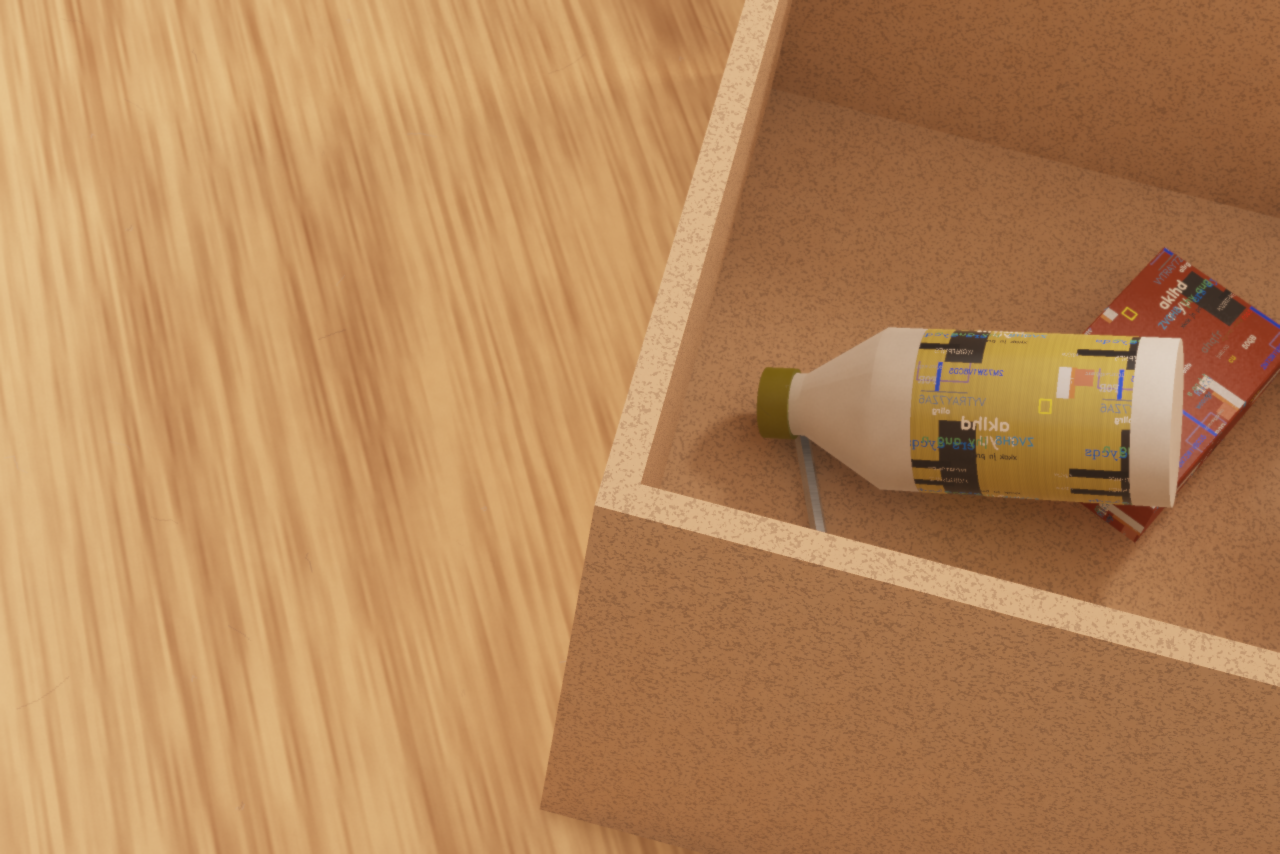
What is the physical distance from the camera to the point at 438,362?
0.901 meters

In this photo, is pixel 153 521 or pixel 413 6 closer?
pixel 153 521

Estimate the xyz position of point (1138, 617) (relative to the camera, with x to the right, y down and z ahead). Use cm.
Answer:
(14.5, 5.5, 61.0)

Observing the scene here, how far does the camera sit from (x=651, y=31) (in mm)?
1024

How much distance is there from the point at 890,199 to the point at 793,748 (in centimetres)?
35.3

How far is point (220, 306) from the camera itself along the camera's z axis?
904 mm

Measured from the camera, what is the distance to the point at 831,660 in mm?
650

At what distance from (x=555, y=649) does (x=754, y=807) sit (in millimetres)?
121

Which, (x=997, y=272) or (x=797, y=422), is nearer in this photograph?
(x=797, y=422)

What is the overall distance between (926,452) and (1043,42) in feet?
0.739

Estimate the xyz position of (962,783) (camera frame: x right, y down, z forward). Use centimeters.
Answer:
(10.7, 11.8, 69.5)

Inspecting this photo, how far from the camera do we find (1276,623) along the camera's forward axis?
871 millimetres

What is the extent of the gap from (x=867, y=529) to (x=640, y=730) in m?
0.192

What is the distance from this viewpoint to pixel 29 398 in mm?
867

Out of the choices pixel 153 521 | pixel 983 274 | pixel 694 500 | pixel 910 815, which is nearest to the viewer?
pixel 694 500

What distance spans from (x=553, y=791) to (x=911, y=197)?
0.354 m

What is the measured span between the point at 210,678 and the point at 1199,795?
0.372m

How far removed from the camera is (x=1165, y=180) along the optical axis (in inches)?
39.20

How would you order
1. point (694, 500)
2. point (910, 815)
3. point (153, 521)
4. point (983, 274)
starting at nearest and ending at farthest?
point (694, 500) < point (910, 815) < point (153, 521) < point (983, 274)

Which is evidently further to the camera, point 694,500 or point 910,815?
point 910,815

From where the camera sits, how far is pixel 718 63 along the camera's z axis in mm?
1017

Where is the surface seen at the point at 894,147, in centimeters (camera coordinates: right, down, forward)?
(12.1, -13.3, 99.6)

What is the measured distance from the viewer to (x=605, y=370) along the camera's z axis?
35.76 inches
